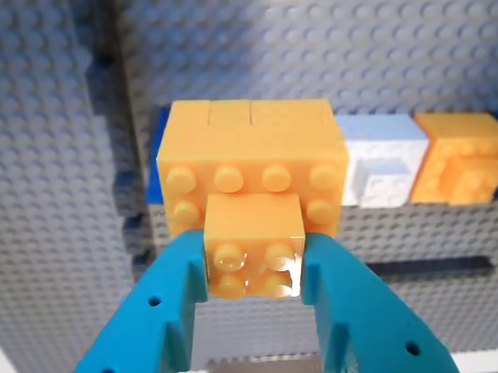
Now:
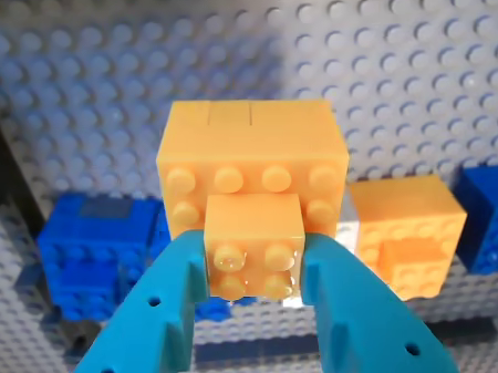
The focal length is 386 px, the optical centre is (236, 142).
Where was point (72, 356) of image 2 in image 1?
[139, 265]
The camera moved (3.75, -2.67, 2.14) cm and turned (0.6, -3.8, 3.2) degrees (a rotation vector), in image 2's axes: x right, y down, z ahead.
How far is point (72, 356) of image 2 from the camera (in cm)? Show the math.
Same point in image 1: (139, 265)
Lens distortion: small
Corrected for the turn = (139, 265) rotated by (-0.6, 3.8, -3.2) degrees = (173, 272)
Shift in x = 173 - 72 = 101 px
Pixels from centre = 173 - 236 = -63 px
Depth = (focal length * move right - pixels from centre * move ahead) / shift = (386 * 3.75 - (-63) * 2.14) / 101 = (1447.5 - (-134.82)) / 101 = 1582.32 / 101 = 15.7 cm
